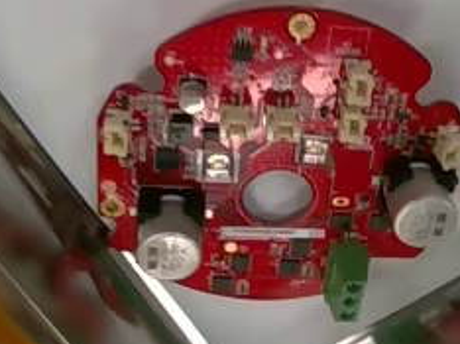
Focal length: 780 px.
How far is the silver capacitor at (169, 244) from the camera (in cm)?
18.4
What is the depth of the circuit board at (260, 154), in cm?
19.1
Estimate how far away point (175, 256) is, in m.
0.18
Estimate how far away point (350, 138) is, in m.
0.18
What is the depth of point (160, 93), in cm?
18.1
